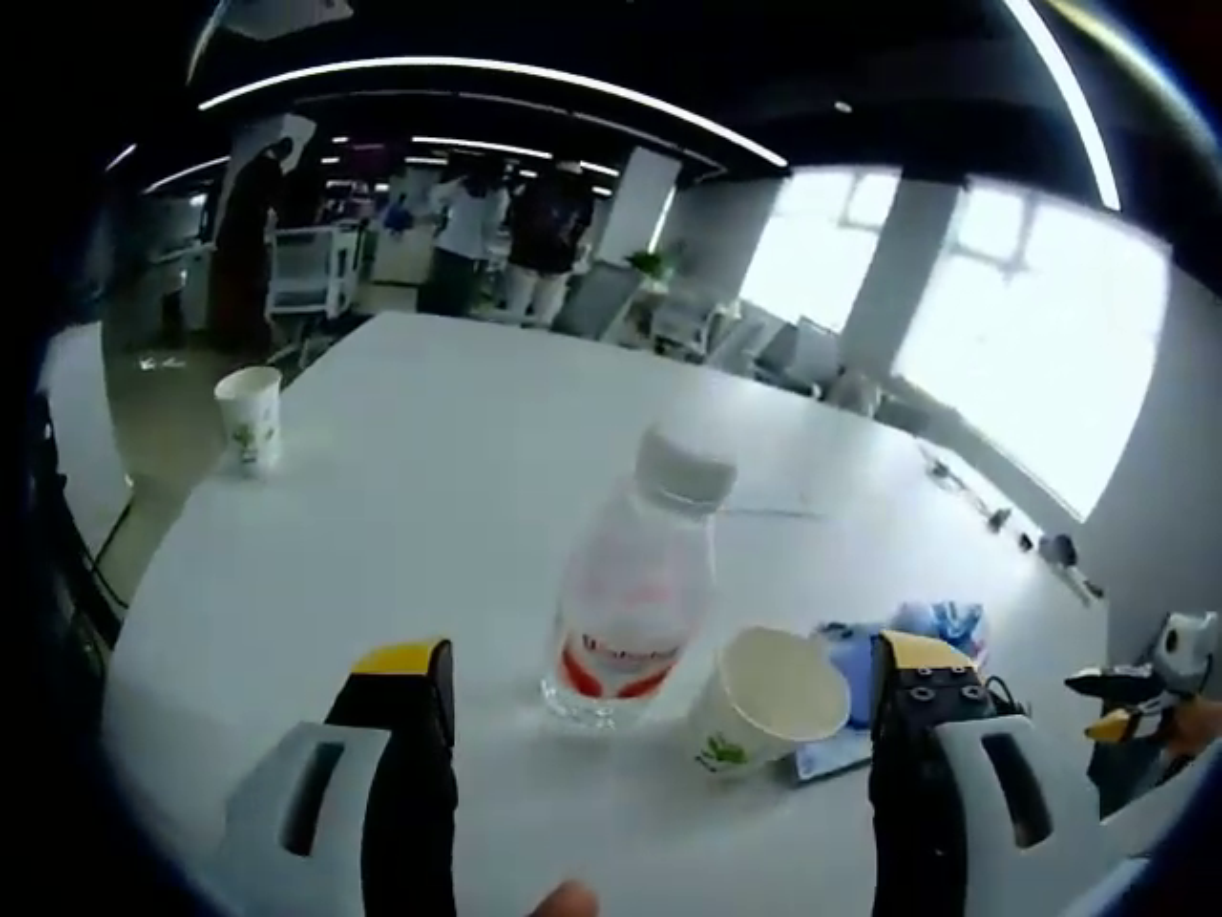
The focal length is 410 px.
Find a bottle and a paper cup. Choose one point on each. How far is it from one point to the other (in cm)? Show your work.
Bottle: at (634, 602), depth: about 12.8 cm
Paper cup: at (774, 696), depth: about 19.0 cm
Gap across the image: about 10.8 cm
Depth gap = 19.0 - 12.8 = 6.2 cm
Total distance = sqrt(gap across the image^2 + depth gap^2) = sqrt(10.8^2 + 6.2^2) = 12.5 cm
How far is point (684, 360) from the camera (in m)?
3.029
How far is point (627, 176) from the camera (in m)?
4.381
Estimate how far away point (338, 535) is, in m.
0.233
